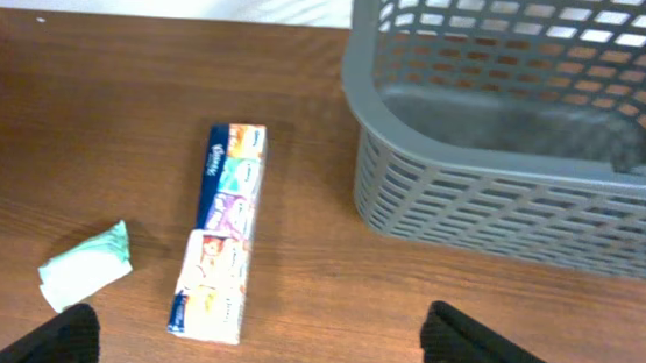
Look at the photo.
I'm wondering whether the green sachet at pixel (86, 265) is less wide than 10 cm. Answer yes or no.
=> Yes.
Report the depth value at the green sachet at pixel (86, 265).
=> 44.7 cm.
